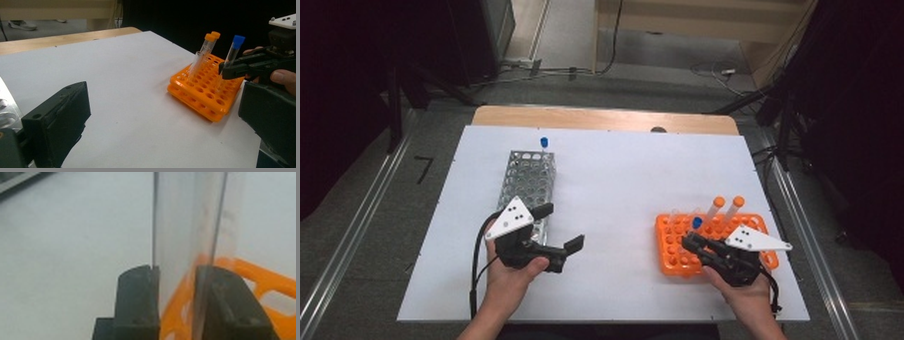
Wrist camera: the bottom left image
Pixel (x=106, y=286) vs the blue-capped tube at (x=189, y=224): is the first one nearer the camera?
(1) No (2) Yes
(1)
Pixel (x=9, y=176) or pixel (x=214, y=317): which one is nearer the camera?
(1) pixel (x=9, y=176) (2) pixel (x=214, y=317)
(2)
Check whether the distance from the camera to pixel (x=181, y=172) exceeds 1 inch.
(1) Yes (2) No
(1)
